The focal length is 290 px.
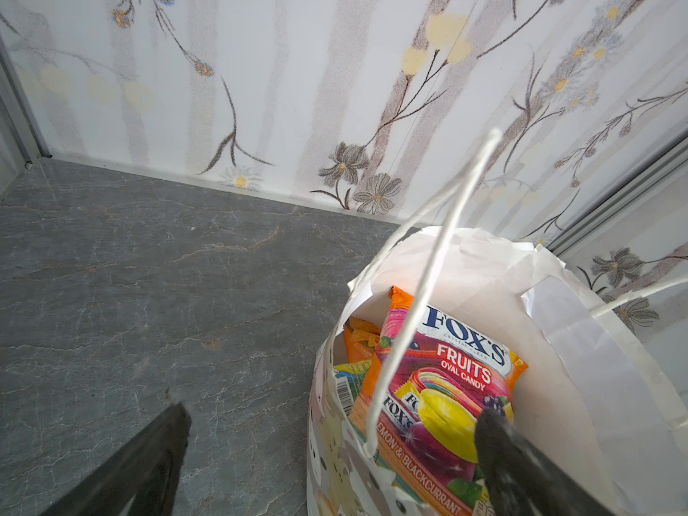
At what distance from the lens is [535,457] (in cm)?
7.3

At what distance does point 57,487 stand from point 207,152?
1.456 feet

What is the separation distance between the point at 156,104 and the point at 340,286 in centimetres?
39.2

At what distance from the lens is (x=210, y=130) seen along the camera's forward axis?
472mm

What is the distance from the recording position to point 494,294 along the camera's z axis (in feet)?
0.871

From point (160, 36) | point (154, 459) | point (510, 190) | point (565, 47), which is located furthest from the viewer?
point (510, 190)

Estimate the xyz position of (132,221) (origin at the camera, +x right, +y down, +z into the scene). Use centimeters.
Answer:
(-31.3, -5.0, 40.9)

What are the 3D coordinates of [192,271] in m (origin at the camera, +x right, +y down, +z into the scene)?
(-0.216, 0.018, 0.400)

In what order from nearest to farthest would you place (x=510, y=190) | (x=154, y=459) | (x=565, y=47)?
1. (x=154, y=459)
2. (x=565, y=47)
3. (x=510, y=190)

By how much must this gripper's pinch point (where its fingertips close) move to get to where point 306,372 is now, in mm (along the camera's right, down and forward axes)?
(-45, 91, 286)

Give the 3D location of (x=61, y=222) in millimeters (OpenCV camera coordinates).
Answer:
(-381, -45, 371)

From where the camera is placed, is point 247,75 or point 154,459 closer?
point 154,459

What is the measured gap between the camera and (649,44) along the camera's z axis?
0.504m

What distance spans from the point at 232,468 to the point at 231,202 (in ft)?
1.218

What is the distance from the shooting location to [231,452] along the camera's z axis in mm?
301

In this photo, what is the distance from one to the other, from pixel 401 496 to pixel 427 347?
13.5cm

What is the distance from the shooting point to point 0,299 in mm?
299

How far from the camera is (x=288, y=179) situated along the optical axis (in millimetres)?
566

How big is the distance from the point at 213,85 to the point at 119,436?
0.436 m

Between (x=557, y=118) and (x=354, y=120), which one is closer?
(x=354, y=120)

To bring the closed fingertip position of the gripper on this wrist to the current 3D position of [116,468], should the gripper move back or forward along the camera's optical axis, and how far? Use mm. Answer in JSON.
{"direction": "back", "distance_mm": 30}

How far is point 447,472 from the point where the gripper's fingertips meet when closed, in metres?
0.137

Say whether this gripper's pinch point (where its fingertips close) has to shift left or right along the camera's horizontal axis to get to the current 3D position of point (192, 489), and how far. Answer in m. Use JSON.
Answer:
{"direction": "left", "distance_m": 0.142}

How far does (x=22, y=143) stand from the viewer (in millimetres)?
404

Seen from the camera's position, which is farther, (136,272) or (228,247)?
(228,247)

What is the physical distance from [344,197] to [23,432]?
545 millimetres

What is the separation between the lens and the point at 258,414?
0.331 meters
